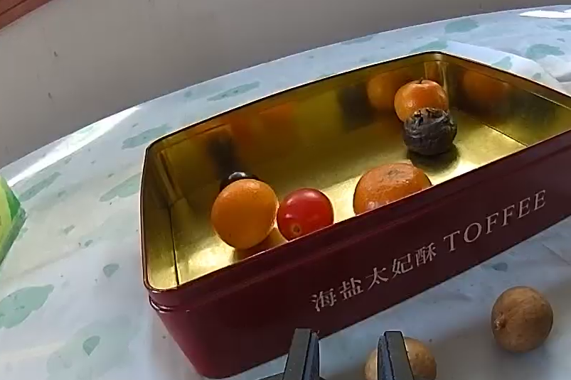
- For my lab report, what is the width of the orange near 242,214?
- approx. 0.03 metres
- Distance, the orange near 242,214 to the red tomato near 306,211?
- approx. 0.03 metres
